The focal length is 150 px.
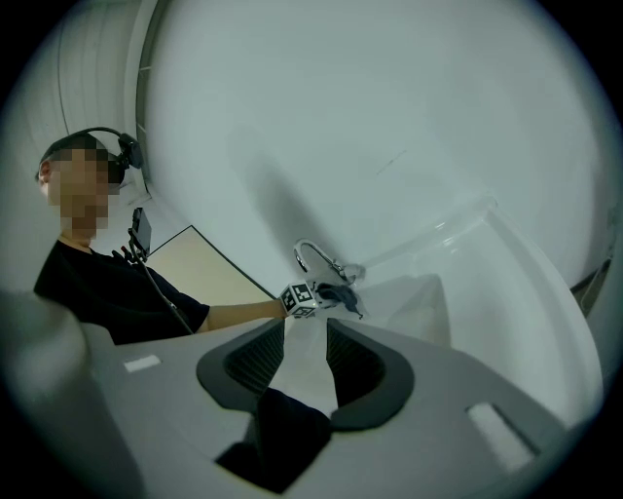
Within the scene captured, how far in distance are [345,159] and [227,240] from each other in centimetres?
91.7

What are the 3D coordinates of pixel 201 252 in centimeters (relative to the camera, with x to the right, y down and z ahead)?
(-91.2, 5.8, 107.8)

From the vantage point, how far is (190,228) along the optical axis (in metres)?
1.12

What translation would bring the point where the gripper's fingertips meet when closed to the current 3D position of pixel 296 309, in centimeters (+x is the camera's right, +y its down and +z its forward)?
(-2.6, 11.4, 26.2)

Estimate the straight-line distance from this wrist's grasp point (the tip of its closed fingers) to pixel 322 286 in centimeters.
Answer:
37.7

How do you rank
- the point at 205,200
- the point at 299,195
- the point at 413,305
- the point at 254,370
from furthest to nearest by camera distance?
the point at 205,200 → the point at 299,195 → the point at 413,305 → the point at 254,370

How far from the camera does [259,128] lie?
1.291 ft

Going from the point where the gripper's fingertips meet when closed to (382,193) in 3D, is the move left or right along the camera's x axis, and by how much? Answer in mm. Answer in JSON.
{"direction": "right", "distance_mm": 209}

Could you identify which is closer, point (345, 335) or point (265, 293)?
point (345, 335)

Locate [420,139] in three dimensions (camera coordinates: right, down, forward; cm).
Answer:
(25.8, -24.7, 24.8)

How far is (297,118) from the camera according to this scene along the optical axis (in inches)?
13.22

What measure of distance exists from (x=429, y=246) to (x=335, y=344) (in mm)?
428

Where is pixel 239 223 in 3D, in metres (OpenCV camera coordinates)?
(-0.380, -0.123, 0.761)

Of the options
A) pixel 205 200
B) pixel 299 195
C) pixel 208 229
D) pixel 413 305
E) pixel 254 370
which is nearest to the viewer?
pixel 254 370

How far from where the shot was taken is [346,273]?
1.744 ft

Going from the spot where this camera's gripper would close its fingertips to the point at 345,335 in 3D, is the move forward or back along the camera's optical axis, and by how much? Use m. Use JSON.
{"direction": "back", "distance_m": 0.028}

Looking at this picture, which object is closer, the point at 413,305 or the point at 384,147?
the point at 384,147

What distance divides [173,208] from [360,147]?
1.73m

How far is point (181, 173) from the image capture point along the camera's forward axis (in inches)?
29.83

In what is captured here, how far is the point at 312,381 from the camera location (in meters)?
0.45

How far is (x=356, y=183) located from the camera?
386mm

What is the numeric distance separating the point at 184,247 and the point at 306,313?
124.1 cm

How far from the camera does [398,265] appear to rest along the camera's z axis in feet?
1.35

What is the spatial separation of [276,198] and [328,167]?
240 mm

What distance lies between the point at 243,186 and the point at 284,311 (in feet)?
1.73

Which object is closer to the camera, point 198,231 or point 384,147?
point 384,147

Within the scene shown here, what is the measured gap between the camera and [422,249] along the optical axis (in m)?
0.37
